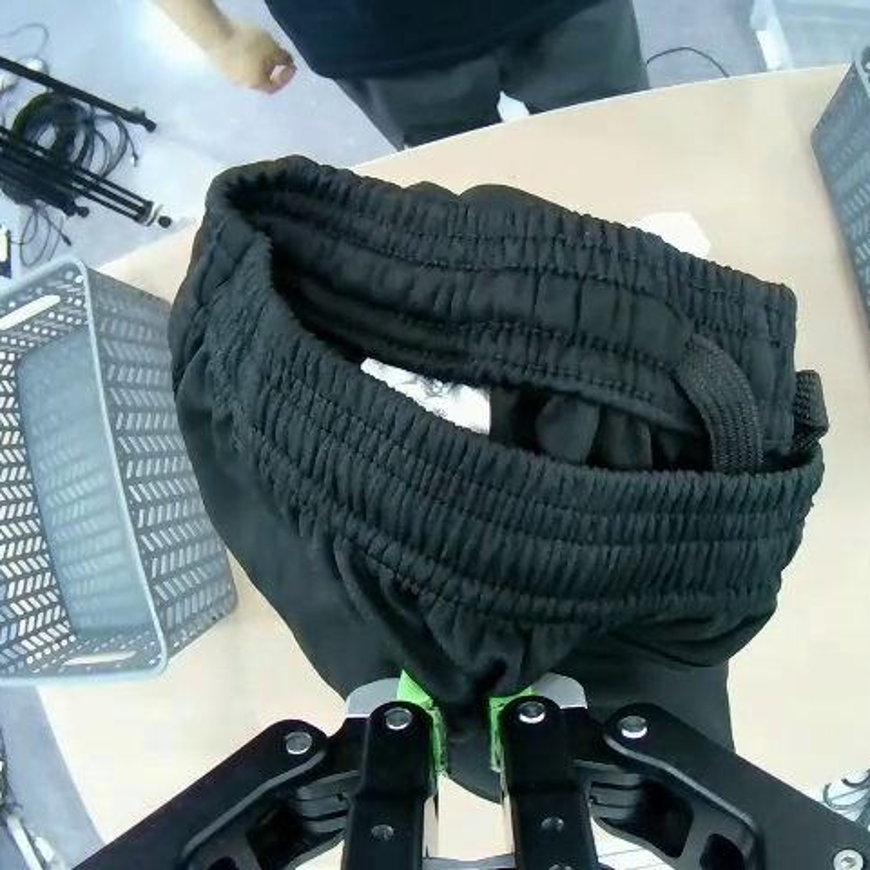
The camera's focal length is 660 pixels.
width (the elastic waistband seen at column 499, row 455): 7 centimeters
